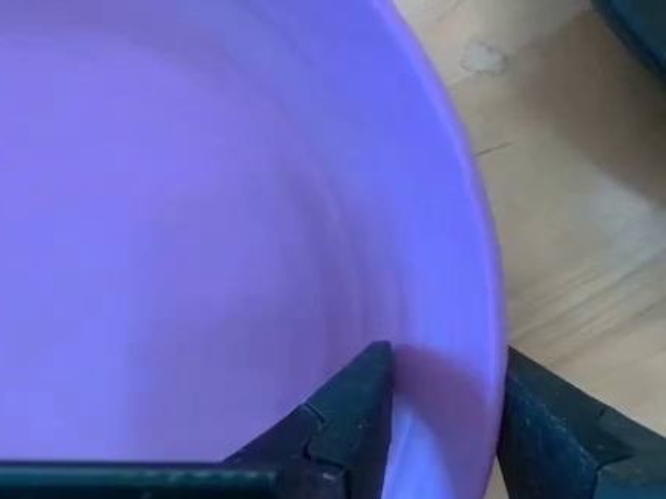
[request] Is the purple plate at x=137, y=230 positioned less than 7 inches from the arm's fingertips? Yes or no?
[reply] Yes
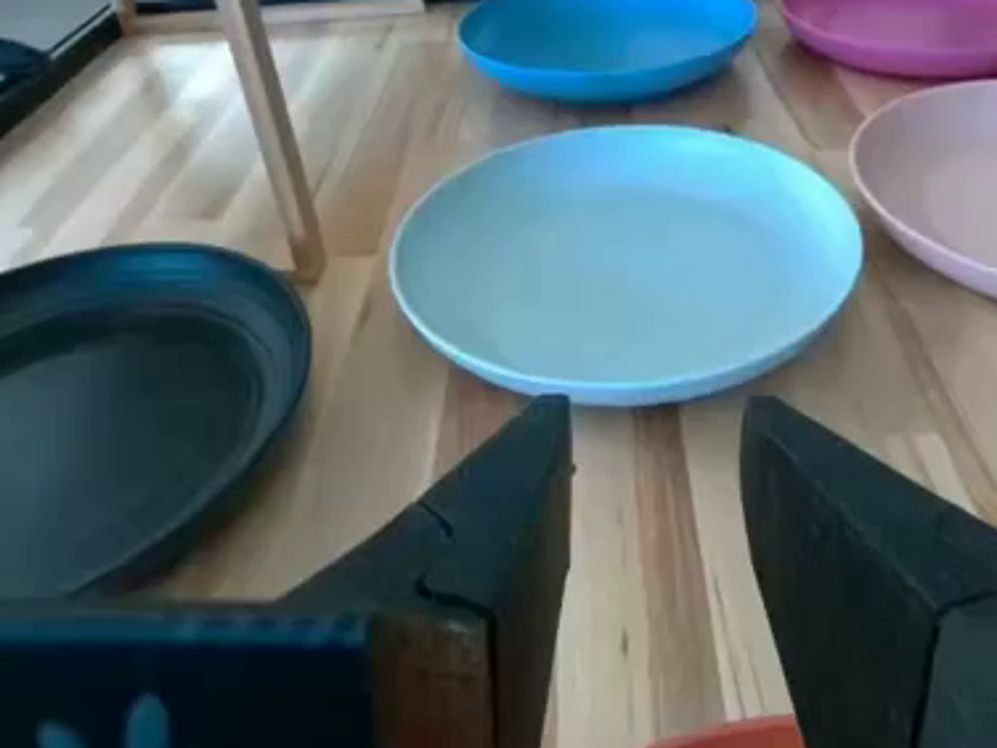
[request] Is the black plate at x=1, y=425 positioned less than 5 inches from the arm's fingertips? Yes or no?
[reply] No
